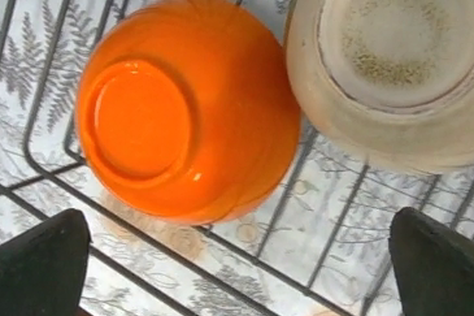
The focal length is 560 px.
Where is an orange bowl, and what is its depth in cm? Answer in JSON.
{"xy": [188, 116], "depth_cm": 23.9}
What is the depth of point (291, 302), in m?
0.315
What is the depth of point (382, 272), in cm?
29.2
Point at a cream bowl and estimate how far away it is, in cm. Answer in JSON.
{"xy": [429, 22], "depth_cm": 18.6}
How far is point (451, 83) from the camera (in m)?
0.185
